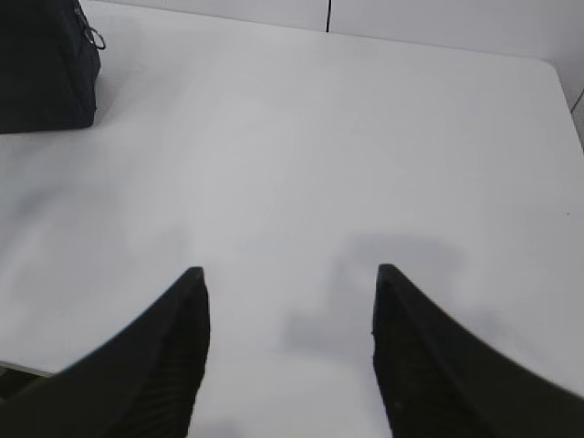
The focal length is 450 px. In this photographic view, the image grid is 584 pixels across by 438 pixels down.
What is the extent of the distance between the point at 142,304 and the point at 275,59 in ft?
1.260

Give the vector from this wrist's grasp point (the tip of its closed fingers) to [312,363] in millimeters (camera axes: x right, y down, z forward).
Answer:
(15, 100, 231)

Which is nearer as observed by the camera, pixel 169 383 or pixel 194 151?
pixel 169 383

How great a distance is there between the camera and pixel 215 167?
0.487m

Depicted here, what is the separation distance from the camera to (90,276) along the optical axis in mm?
399

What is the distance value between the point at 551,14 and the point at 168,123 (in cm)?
53.2

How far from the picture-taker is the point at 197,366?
0.106m

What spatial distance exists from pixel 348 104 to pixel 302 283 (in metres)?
0.258

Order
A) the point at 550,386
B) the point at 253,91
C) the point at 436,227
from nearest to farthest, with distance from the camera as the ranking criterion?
the point at 550,386 < the point at 436,227 < the point at 253,91

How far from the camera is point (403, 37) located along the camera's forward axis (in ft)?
2.225

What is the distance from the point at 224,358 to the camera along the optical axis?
0.355 meters

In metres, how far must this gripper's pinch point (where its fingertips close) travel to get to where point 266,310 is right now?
0.268

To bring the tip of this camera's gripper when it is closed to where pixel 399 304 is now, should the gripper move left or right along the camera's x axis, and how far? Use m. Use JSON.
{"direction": "right", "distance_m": 0.023}

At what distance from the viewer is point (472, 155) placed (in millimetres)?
501

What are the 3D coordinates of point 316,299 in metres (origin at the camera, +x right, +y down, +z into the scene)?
(0.019, 0.084, 0.387)

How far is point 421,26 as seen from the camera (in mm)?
660

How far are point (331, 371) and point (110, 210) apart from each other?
0.865ft

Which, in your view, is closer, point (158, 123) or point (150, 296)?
point (150, 296)

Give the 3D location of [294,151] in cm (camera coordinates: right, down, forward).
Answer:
(0.0, -5.9, 50.5)

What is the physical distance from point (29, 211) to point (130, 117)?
0.159m

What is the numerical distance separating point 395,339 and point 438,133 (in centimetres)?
46.3

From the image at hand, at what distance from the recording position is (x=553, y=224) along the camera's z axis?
0.443 metres

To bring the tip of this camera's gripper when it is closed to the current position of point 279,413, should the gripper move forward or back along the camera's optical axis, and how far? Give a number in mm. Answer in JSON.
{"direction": "forward", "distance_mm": 208}

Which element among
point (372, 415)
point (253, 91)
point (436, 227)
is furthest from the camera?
point (253, 91)

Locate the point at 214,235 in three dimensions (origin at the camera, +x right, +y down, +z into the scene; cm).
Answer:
(-7.6, 3.1, 42.9)

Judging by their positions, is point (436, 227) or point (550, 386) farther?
point (436, 227)

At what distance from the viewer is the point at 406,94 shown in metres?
0.571
